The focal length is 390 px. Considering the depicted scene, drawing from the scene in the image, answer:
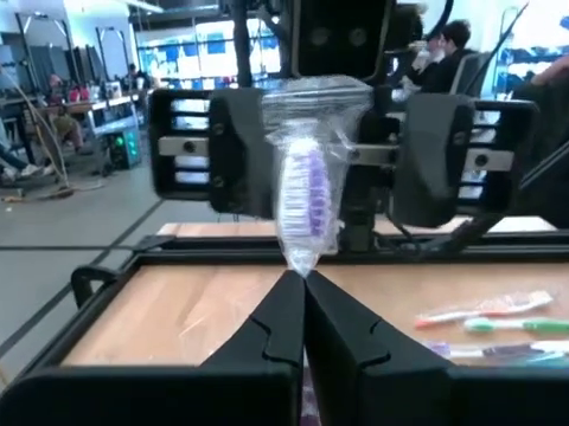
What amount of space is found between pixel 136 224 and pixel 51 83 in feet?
7.367

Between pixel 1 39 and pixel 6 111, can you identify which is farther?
pixel 1 39

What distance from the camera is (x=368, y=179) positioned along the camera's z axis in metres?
0.200

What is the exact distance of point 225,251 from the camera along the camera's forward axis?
633mm

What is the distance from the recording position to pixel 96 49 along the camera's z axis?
14.134 feet

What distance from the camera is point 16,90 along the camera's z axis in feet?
12.671

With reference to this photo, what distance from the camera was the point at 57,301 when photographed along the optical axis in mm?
2074

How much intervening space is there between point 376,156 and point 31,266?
289.1 cm

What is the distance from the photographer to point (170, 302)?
1.743ft

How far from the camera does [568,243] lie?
2.006 feet

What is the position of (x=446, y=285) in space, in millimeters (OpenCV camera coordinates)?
(224, 101, 543)

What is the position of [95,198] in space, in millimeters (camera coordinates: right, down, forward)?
(-1895, -149, 3730)

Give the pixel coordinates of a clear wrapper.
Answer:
(304, 194)

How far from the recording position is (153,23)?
172.12 inches

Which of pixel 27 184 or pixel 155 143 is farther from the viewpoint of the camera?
pixel 27 184

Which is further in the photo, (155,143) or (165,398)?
(155,143)

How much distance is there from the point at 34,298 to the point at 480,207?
2.486 metres

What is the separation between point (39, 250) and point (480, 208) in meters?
3.141
